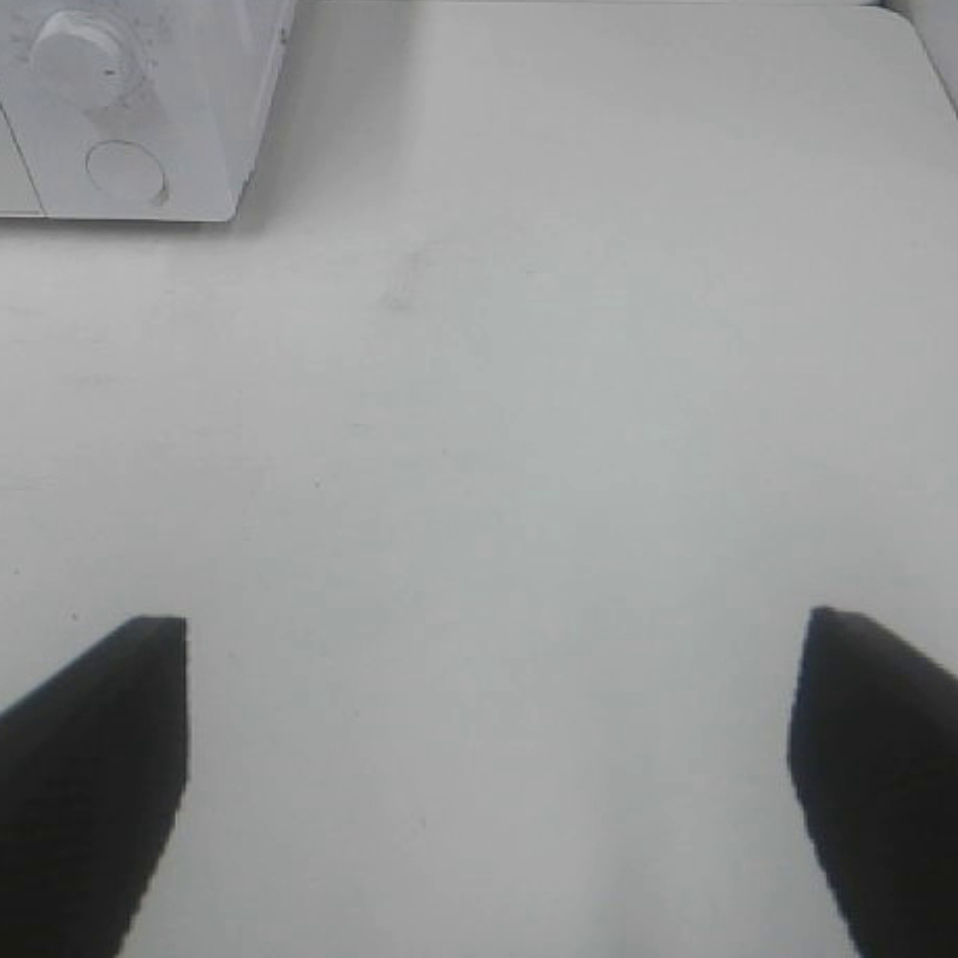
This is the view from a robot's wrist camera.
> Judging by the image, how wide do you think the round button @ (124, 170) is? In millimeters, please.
36 millimeters.
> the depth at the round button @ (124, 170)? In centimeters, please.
49 centimeters.
